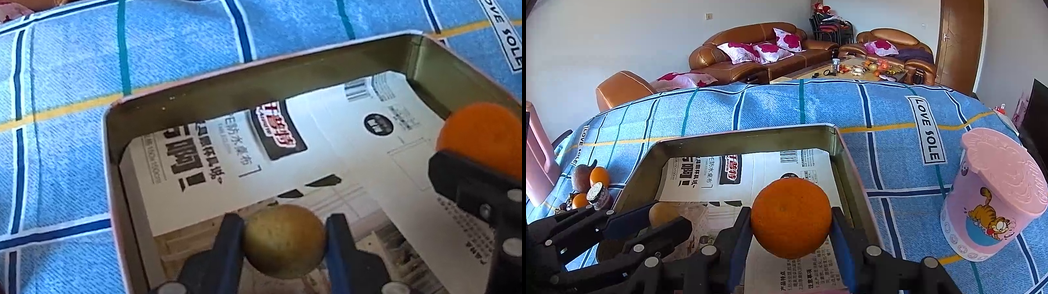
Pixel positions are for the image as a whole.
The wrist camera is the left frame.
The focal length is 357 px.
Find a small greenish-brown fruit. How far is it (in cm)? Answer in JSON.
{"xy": [285, 241], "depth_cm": 10.4}
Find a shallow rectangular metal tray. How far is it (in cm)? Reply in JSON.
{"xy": [260, 81], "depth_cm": 19.1}
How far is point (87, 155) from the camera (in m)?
0.19
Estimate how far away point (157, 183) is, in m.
0.17
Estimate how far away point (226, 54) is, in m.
0.22
